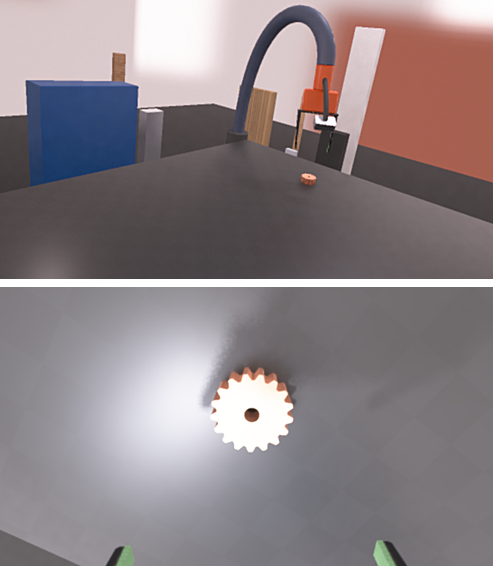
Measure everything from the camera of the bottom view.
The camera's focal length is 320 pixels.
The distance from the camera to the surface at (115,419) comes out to 20 cm.
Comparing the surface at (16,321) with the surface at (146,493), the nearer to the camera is the surface at (16,321).
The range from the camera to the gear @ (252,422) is 18 cm.
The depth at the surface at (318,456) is 20 cm.
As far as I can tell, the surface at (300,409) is 19 cm from the camera.
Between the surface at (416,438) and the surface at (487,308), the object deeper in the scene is the surface at (416,438).
